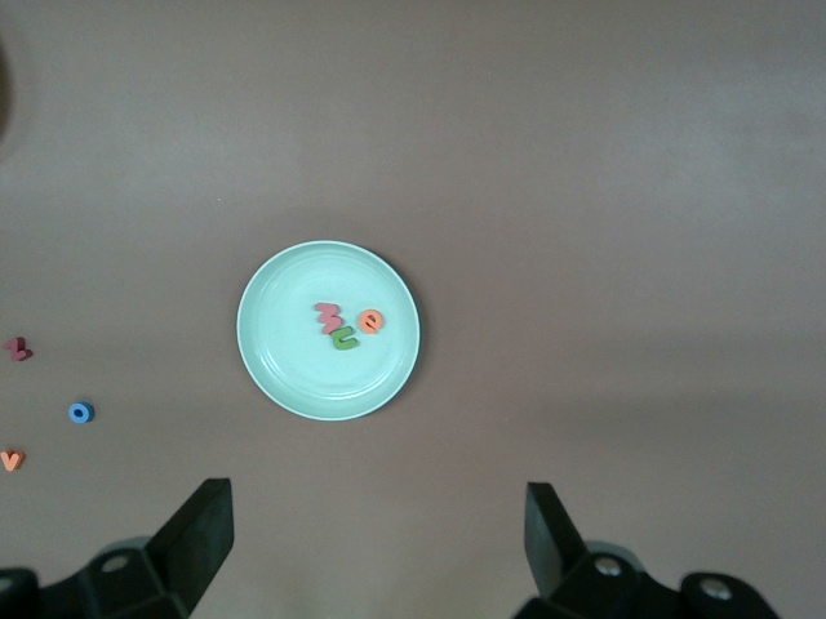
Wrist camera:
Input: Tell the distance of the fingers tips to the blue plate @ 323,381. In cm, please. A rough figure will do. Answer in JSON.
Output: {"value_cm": 42}
